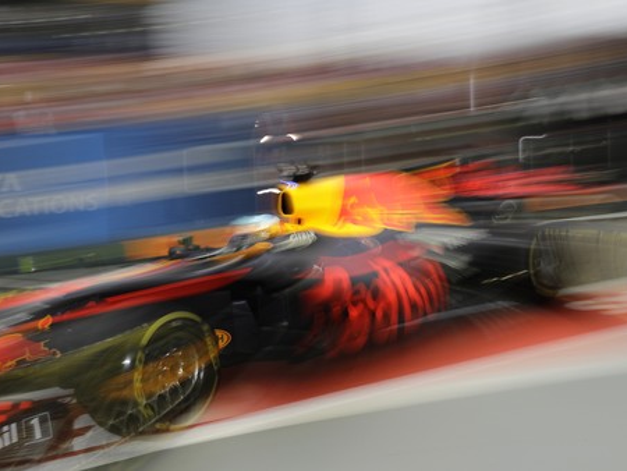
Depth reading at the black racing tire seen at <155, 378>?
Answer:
Approximately 5.01 meters.
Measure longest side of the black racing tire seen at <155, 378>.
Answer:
Approximately 0.72 meters.
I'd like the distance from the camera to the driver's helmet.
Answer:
Approximately 4.72 meters.
